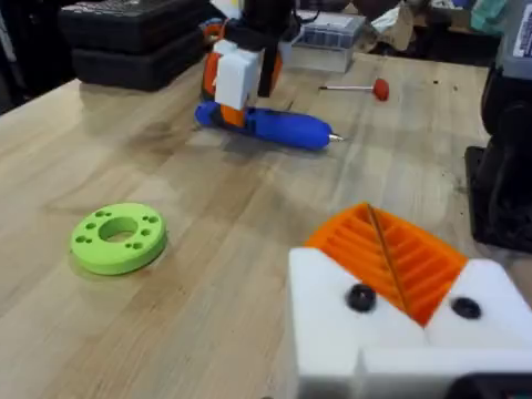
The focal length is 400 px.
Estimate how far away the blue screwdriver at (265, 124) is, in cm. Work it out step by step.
True span ≈ 22.0 cm
Opposite edges: (195, 112), (342, 138)
Apparent span = √((342 - 195)² + (138 - 112)²) = 149 px
Depth = focal length × true span / apparent span = 400 × 22.0 / 149 = 59.1 cm
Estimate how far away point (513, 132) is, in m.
0.39
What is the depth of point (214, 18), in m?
0.91
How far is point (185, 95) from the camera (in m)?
0.71
